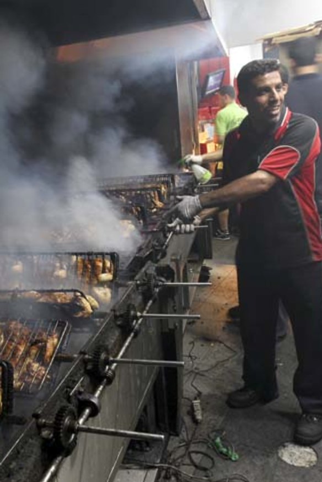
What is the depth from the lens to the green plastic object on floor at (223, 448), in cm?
265.6
